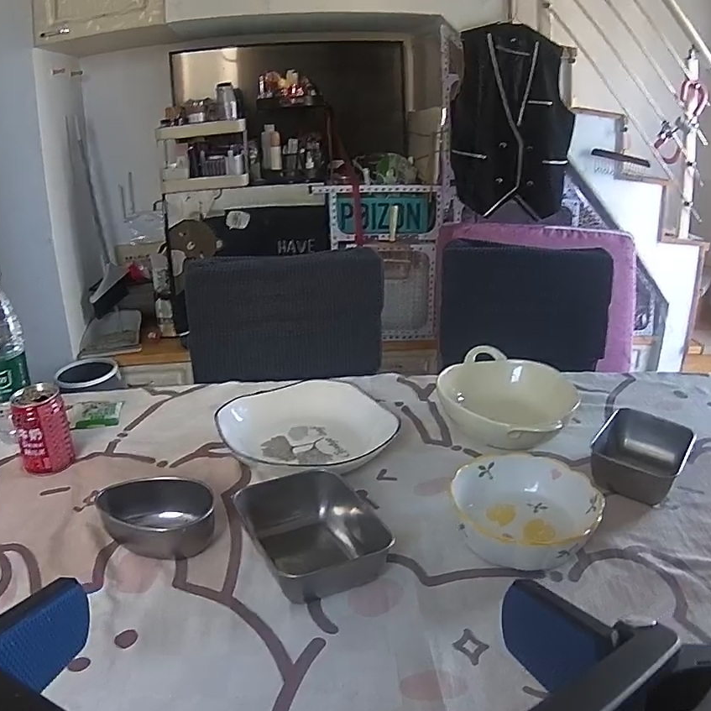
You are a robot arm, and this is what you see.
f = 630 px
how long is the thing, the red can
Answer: Approx. 107 millimetres.
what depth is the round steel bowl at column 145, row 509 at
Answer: Approx. 624 millimetres.
